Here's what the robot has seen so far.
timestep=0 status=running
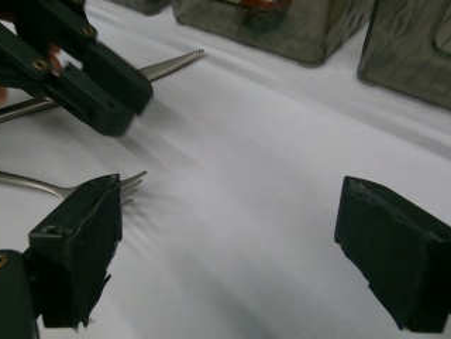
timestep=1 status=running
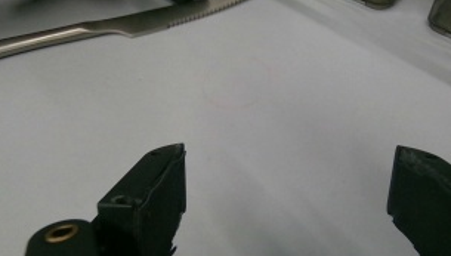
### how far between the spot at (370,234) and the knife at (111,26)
21.0 centimeters.

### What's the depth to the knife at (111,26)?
23.4 centimeters.

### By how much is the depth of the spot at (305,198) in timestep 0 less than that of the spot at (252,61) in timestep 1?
4.0 centimeters.

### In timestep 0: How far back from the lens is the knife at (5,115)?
21.9 centimeters.

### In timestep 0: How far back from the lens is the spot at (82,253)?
6.2 centimeters.

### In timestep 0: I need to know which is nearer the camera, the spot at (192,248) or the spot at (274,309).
The spot at (274,309).

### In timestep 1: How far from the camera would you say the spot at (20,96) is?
21.7 centimeters.

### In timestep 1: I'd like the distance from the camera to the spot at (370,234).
12.1 centimeters.

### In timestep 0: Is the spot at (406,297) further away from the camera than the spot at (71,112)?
No.

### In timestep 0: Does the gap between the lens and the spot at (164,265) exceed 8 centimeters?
Yes.

